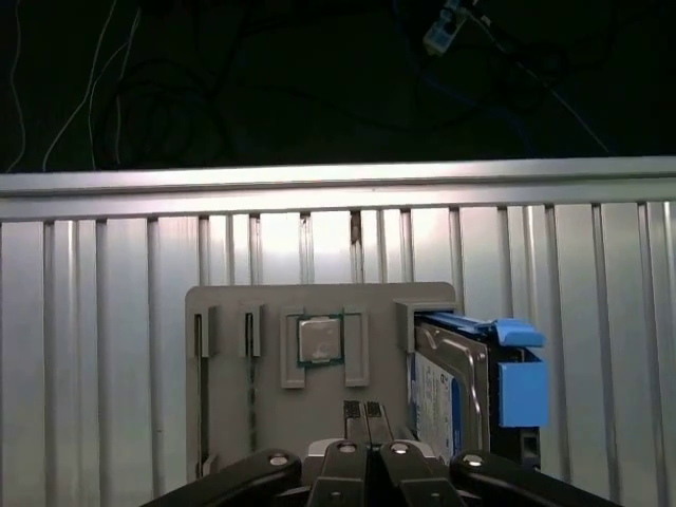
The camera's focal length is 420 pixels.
> Looking at the processor chip, how wide is it? Report lengths in centimetres. A rough figure will do.
Best guess: 3 cm.
> depth check: the grey holder plate vs the disk, which is farther
The grey holder plate is deeper.
> If I'm looking through this camera, how far away is the processor chip? Report lengths in centimetres. A rough figure will do.
Approximately 31 cm.
